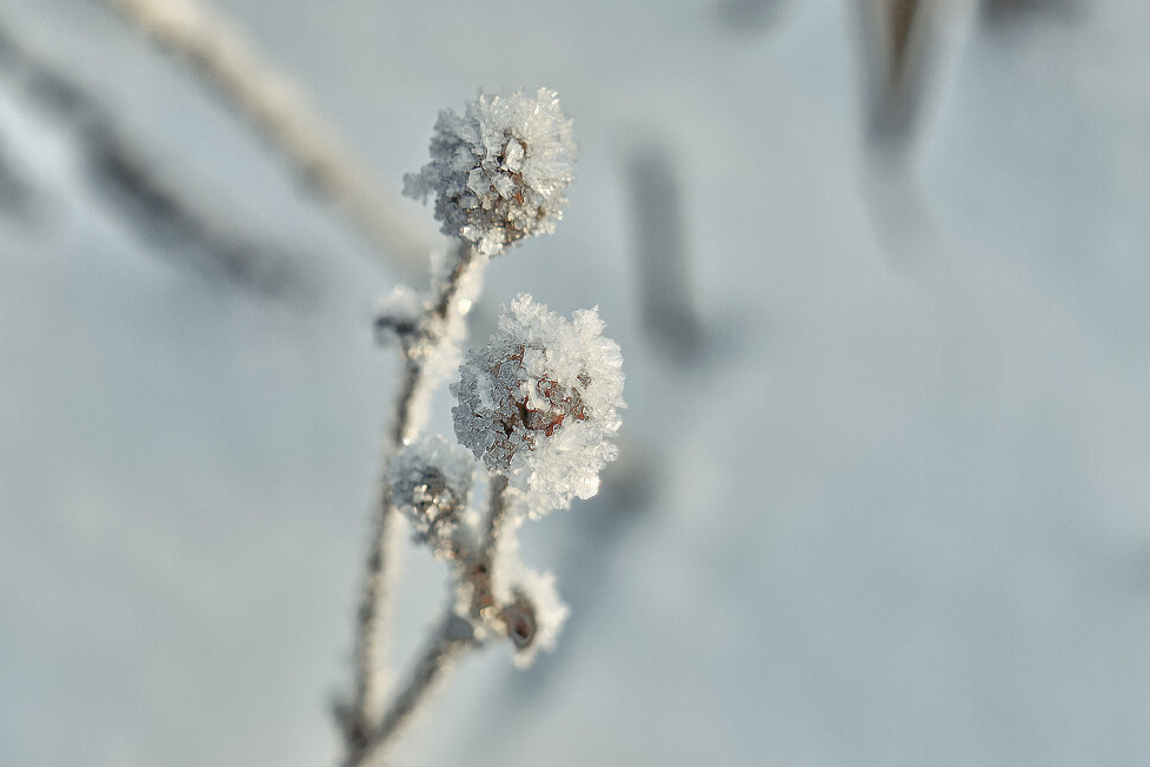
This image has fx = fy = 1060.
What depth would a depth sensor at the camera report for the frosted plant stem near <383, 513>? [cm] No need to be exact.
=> 6 centimetres.
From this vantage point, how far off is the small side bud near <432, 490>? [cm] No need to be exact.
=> 5 centimetres.
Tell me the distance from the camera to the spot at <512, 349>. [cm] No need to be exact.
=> 4 centimetres.
